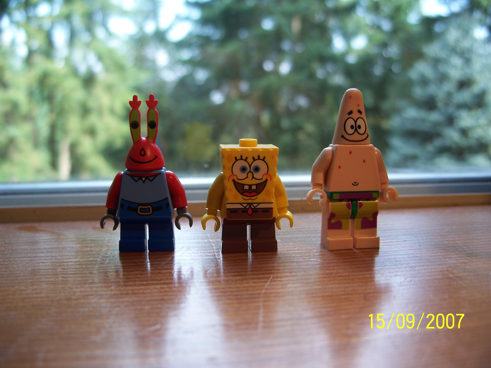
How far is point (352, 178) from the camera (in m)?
0.145
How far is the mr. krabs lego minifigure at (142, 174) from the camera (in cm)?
14.9
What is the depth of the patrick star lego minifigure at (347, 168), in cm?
15.1
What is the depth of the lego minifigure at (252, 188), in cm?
14.8
